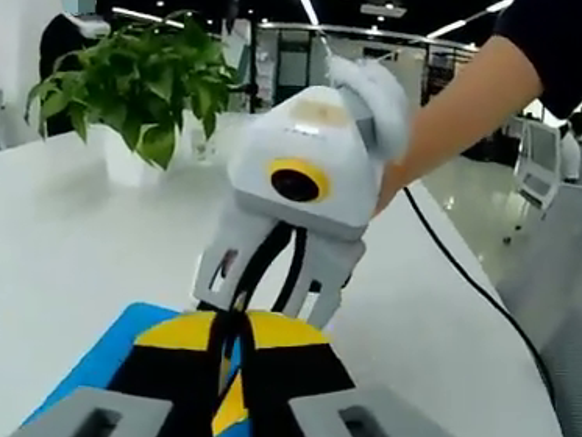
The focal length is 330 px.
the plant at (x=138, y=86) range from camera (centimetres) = 44.5
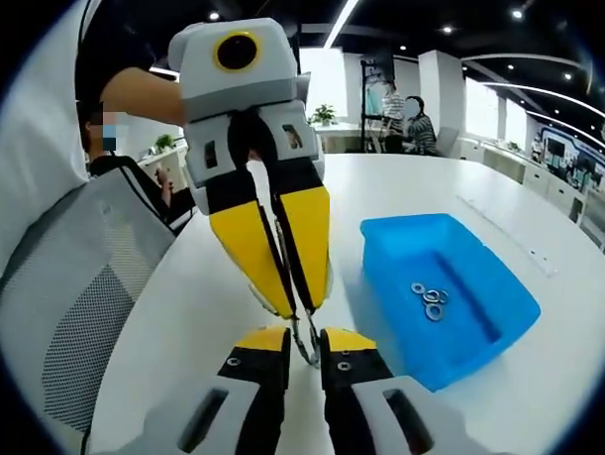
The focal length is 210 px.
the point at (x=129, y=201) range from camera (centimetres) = 23.7
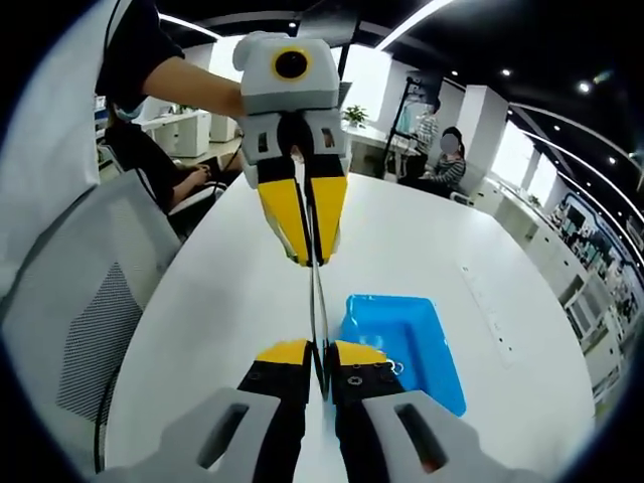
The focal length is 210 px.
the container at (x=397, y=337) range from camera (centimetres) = 25.9
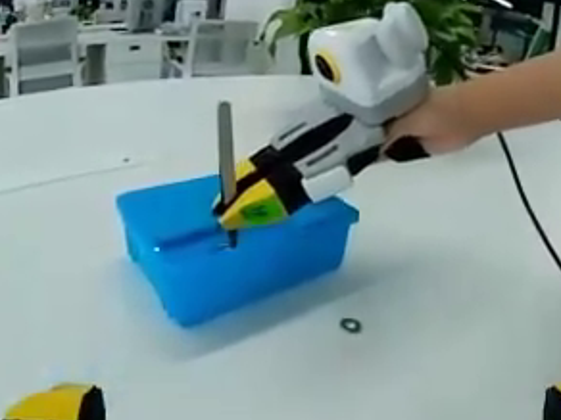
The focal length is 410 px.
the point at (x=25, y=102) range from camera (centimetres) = 78.7
